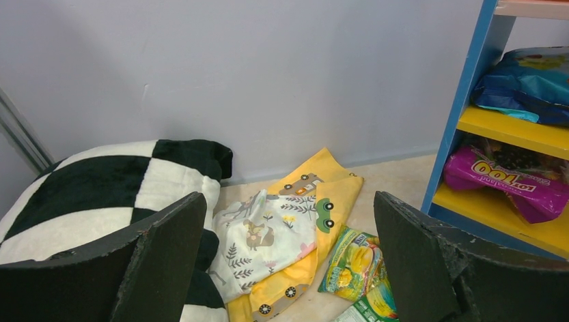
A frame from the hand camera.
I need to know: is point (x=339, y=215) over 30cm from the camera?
Yes
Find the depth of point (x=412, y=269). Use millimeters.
Depth: 102mm.
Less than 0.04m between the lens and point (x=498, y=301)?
No
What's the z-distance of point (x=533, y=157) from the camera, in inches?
15.6in, roughly.
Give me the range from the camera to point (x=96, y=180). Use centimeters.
44.1cm.
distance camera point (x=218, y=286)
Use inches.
Its depth is about 18.8in.
